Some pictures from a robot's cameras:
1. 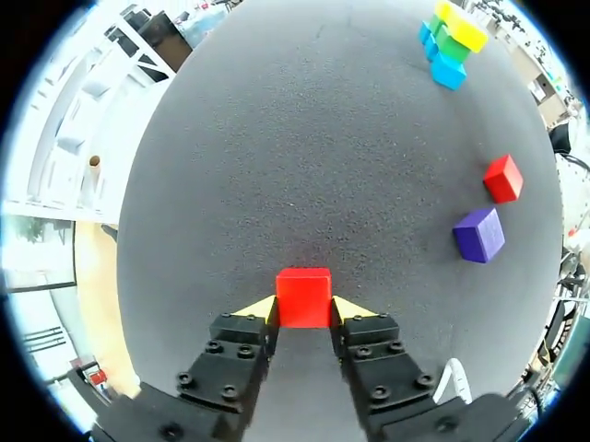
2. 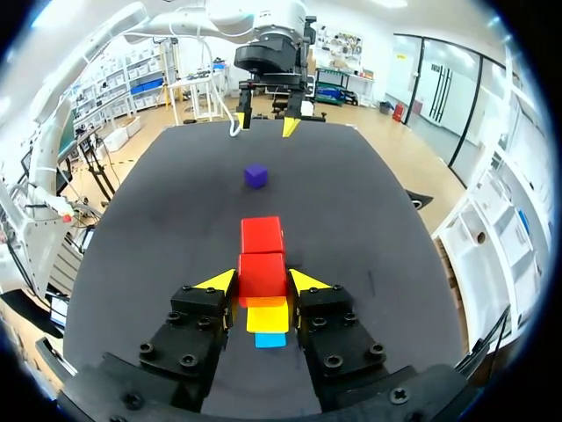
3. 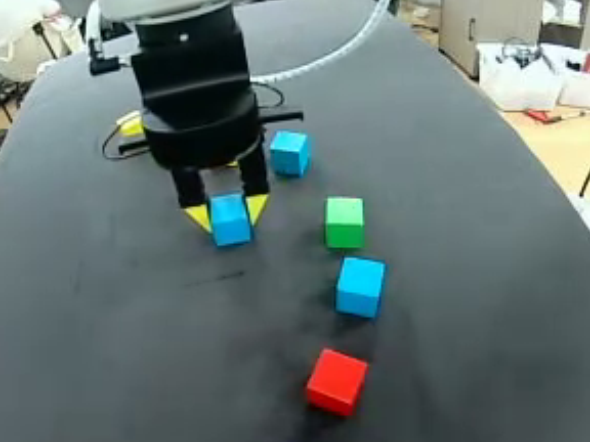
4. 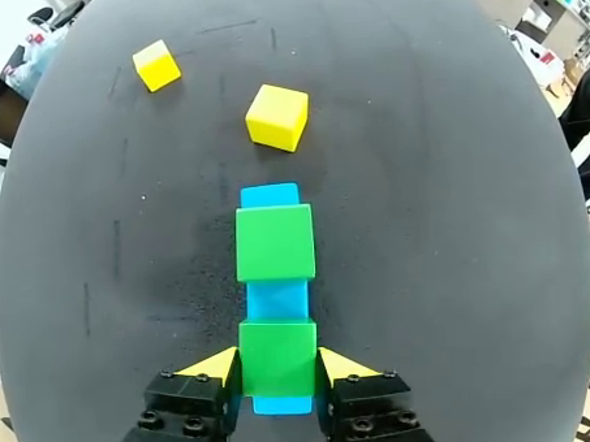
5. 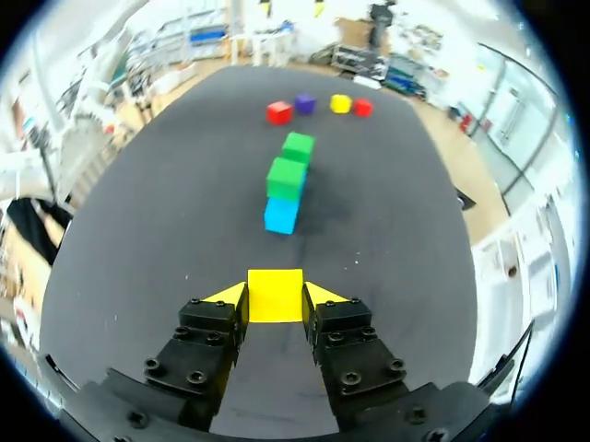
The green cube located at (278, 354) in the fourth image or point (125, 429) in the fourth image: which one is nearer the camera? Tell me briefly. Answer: The green cube located at (278, 354) in the fourth image.
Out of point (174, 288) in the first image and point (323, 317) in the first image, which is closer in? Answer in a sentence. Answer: Point (323, 317) in the first image is closer.
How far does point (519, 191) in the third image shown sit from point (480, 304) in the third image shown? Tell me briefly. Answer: Somewhere around 154 mm.
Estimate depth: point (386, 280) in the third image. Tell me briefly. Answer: Around 337 mm.
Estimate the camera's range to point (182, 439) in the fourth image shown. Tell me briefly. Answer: Depth: 50 mm.
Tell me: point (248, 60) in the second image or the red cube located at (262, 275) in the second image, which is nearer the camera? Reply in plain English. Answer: The red cube located at (262, 275) in the second image, it seems.
